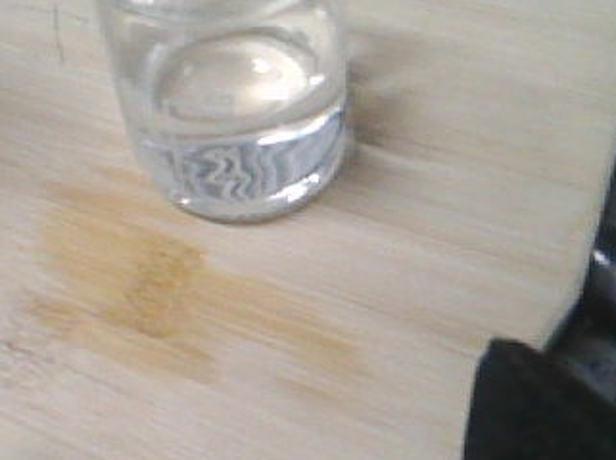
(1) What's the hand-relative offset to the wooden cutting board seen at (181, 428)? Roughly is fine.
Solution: 2 mm left, 29 mm down and 37 mm forward, relative to the hand.
